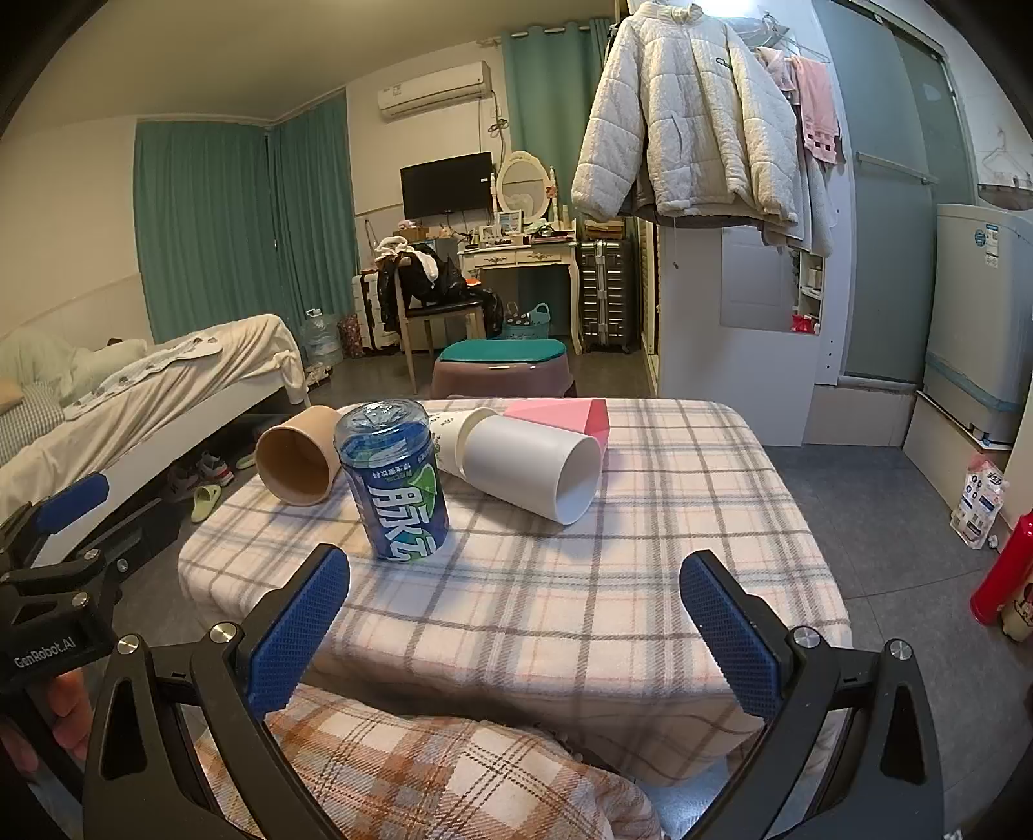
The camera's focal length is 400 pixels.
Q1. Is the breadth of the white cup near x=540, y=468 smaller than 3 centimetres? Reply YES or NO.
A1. NO.

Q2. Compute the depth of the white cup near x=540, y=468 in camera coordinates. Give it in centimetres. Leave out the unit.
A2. 28.8

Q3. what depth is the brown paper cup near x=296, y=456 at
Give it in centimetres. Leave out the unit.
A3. 40.4

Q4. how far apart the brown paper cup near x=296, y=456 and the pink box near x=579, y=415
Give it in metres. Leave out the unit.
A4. 0.314

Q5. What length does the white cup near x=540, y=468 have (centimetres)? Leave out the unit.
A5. 11.6

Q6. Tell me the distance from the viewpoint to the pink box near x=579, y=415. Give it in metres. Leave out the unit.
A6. 0.357

